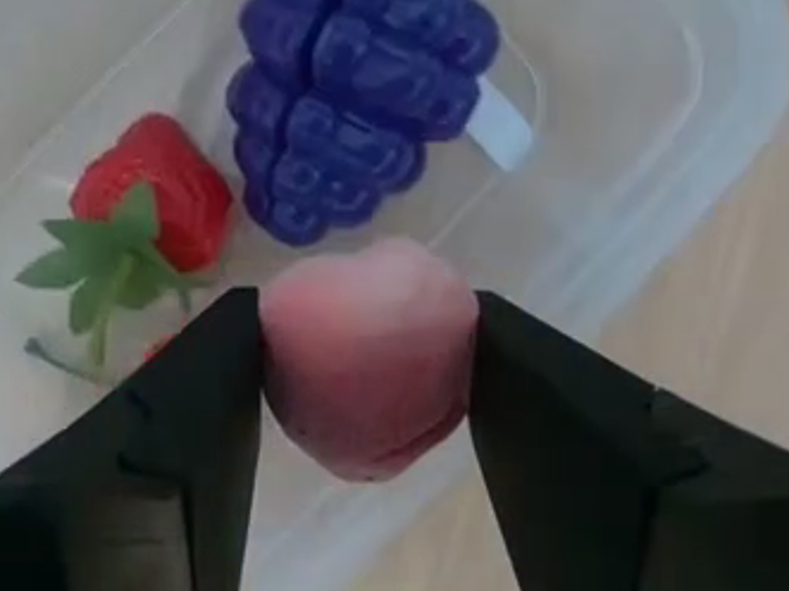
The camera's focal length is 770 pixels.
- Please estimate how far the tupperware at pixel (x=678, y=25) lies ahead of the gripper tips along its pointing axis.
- The forward offset of the tupperware at pixel (x=678, y=25) from the gripper's fingertips along the gripper's pointing direction is 3.5 in.
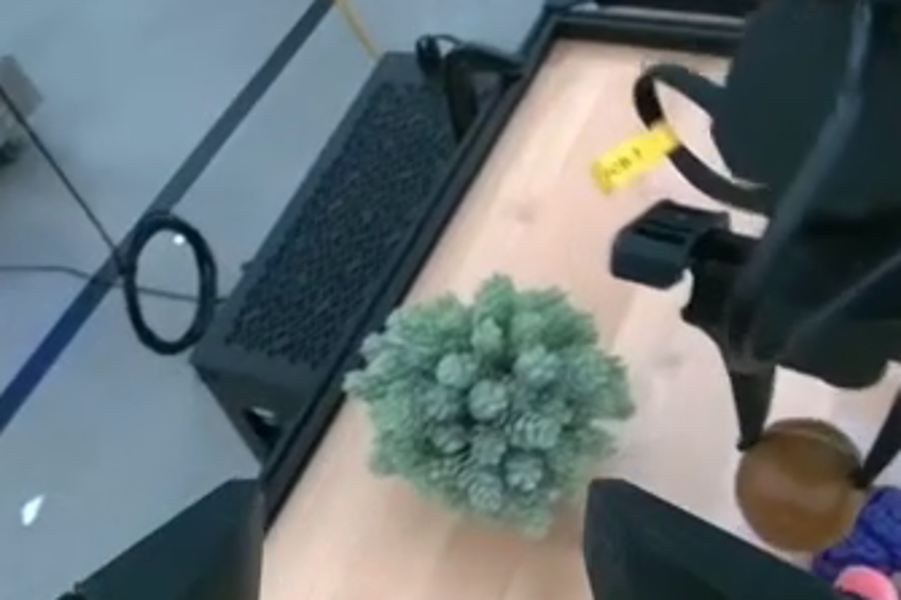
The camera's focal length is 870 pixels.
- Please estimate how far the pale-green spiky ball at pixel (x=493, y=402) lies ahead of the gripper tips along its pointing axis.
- The forward offset of the pale-green spiky ball at pixel (x=493, y=402) from the gripper's fingertips along the gripper's pointing direction is 12.4 in.
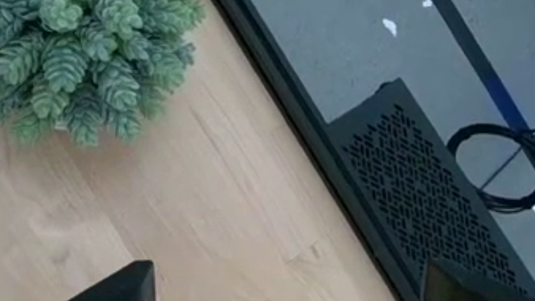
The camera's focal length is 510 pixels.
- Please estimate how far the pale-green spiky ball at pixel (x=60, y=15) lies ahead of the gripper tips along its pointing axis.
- The forward offset of the pale-green spiky ball at pixel (x=60, y=15) from the gripper's fingertips along the gripper's pointing direction is 6.1 in.
